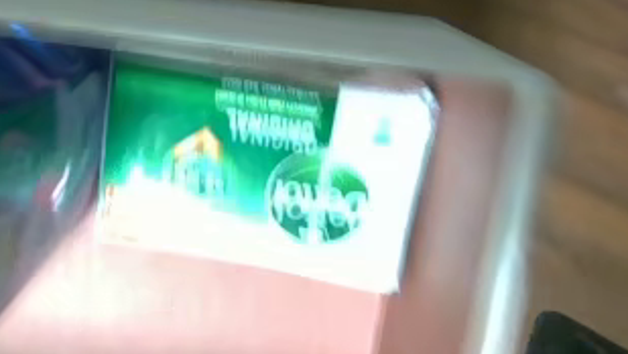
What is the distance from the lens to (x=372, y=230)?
0.187m

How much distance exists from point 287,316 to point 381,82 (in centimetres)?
9.0

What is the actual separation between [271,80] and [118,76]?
43 millimetres

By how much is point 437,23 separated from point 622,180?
7.4cm

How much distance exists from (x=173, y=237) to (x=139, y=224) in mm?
11

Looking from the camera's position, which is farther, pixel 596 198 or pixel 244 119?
pixel 596 198

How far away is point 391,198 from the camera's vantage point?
18.4cm

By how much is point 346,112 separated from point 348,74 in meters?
0.010

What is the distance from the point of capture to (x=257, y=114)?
17.9 cm

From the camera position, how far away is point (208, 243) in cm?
19.1

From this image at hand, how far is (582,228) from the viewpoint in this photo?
0.724 feet

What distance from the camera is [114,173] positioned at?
0.609 ft

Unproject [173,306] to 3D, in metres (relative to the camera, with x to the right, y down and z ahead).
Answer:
(-0.048, 0.044, 0.225)

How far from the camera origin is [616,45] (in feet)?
0.663

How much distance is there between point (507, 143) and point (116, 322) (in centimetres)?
13.9

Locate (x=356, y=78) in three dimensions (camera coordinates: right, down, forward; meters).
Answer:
(0.011, -0.026, 0.177)

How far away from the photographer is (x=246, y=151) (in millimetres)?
181

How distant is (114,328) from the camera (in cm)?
22.7

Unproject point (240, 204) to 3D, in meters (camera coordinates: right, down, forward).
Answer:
(-0.021, 0.008, 0.186)
